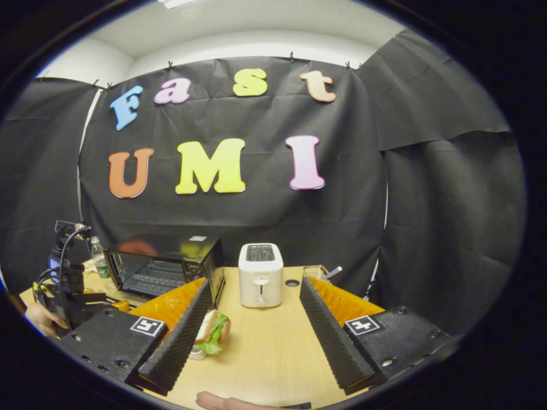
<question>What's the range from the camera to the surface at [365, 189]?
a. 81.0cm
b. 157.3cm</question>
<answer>a. 81.0cm</answer>
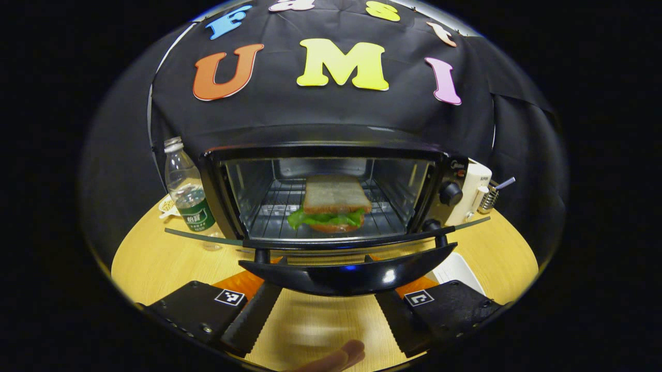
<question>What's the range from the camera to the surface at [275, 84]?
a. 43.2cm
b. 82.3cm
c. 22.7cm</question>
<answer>a. 43.2cm</answer>
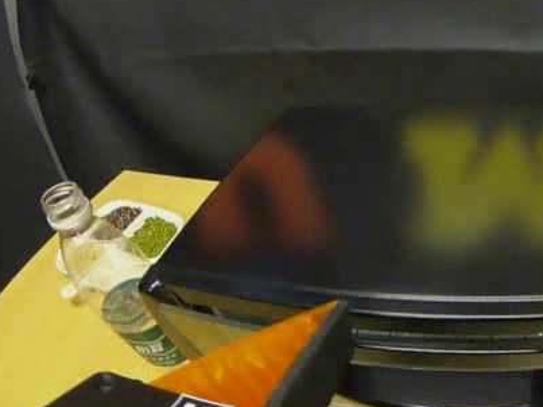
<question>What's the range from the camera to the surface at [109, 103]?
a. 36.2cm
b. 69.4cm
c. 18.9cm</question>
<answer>b. 69.4cm</answer>
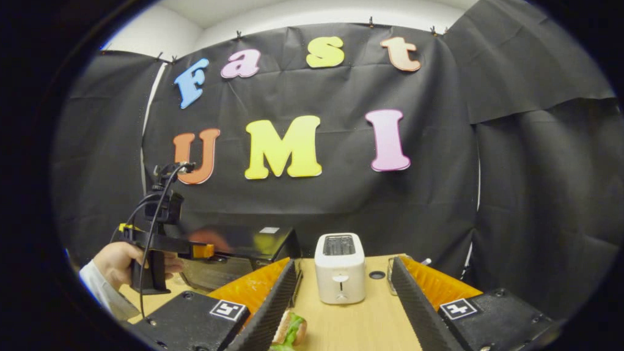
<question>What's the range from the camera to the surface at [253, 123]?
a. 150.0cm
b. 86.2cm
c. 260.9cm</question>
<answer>b. 86.2cm</answer>
